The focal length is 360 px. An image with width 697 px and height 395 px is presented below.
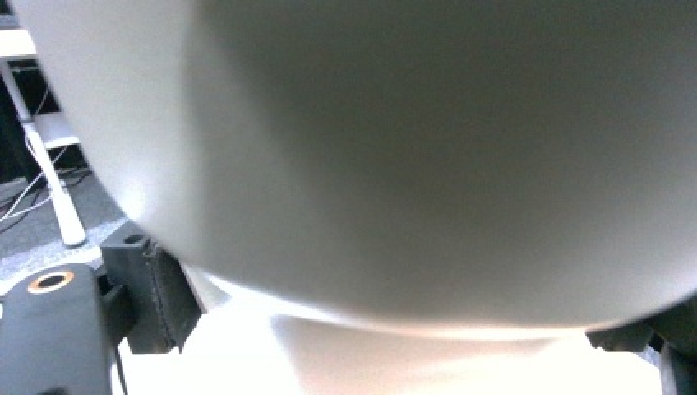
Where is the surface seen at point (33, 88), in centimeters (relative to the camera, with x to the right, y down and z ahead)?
(-132.7, -46.2, 149.1)

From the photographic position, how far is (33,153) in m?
1.50

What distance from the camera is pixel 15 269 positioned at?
1.28 meters

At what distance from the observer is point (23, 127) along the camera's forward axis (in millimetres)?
1467

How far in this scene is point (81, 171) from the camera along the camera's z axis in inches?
70.05

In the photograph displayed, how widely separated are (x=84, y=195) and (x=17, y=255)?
0.41 meters

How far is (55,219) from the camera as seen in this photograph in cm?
151.5

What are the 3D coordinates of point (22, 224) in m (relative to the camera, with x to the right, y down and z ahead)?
(-1.361, 0.112, 1.476)

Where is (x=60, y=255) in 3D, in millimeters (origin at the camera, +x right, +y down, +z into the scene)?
(-1104, 222, 1352)

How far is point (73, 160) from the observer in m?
1.74

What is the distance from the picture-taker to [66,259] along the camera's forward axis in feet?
4.40

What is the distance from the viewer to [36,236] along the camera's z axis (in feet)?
4.70

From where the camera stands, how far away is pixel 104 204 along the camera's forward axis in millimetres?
1630
